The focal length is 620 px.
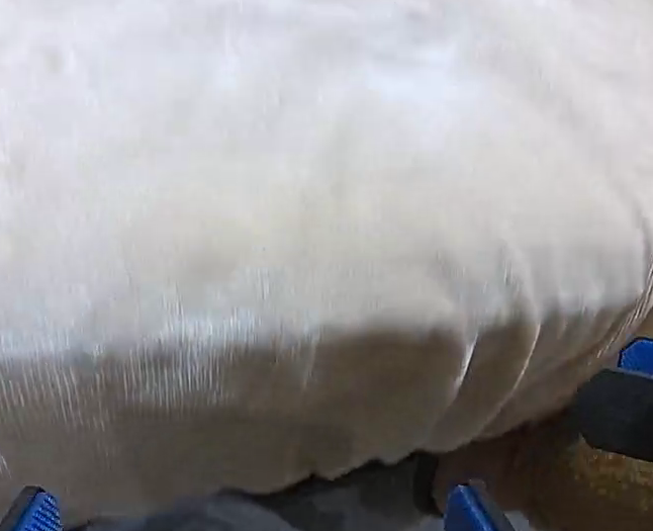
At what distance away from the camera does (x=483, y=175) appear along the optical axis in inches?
10.06

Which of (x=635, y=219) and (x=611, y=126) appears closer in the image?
(x=635, y=219)

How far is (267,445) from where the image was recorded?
239mm

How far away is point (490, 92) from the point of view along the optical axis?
0.297 metres

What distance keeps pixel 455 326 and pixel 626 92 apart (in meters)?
0.263

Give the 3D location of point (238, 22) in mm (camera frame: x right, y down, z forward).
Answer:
(-36, -105, 254)

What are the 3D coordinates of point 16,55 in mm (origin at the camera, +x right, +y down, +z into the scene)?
(-110, -80, 199)

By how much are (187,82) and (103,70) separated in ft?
0.103

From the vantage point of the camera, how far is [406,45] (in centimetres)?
29.4

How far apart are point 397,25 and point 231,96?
0.387ft

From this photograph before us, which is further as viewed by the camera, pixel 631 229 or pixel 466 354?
pixel 631 229

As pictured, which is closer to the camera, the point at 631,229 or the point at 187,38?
the point at 187,38

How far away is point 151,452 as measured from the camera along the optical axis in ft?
0.683

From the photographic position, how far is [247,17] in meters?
0.258

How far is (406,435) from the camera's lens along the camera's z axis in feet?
0.935

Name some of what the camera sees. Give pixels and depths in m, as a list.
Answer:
- big white plush pillow (92, 117): 0.195 m

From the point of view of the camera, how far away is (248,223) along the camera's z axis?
197 millimetres

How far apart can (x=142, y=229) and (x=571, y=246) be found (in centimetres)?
18.3
